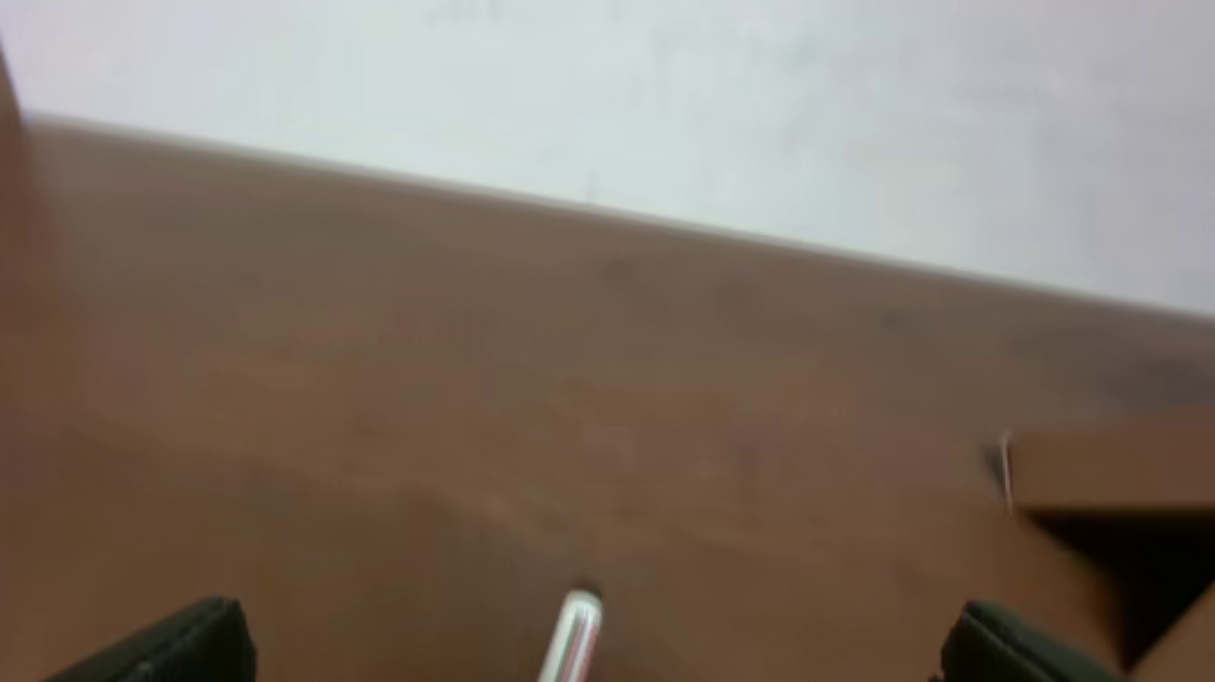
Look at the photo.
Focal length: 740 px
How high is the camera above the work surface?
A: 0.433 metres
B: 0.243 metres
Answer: B
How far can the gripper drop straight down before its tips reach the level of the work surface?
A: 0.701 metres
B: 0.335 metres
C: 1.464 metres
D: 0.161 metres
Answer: D
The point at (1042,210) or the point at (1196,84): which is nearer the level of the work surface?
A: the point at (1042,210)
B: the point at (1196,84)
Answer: A
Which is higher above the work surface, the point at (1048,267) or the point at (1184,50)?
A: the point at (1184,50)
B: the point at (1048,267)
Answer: A
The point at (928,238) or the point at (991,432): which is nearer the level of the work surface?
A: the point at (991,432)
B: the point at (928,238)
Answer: A
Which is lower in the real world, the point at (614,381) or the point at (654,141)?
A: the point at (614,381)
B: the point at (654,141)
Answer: A
